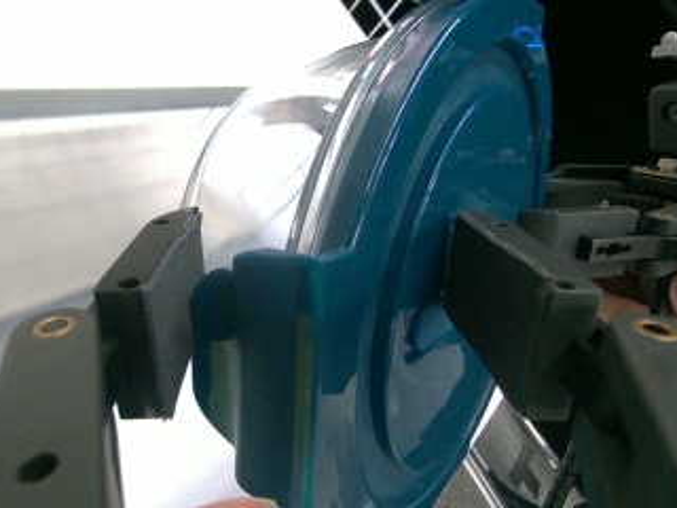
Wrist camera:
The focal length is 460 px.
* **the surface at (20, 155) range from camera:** 31.4cm
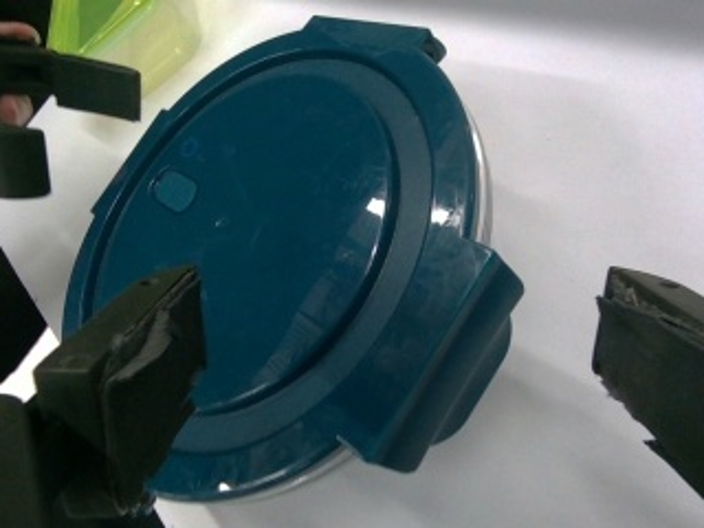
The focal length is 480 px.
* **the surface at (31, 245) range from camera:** 34.5cm
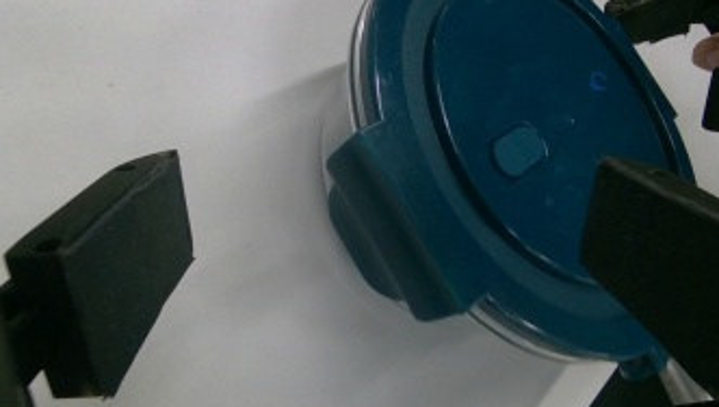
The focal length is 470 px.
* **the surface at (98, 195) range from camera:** 7.6cm
